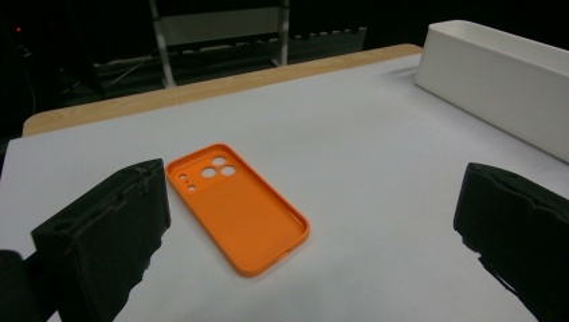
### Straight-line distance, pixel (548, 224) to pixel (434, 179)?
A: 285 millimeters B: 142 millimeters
A

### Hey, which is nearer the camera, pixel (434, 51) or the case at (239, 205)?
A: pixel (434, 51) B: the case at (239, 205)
B

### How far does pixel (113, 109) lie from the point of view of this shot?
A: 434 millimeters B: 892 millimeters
A

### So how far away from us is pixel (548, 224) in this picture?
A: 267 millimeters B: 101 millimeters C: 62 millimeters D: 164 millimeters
C

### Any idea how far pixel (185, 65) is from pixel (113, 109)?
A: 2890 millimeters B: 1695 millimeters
B

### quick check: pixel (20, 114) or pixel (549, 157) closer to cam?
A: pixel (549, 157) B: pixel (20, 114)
A

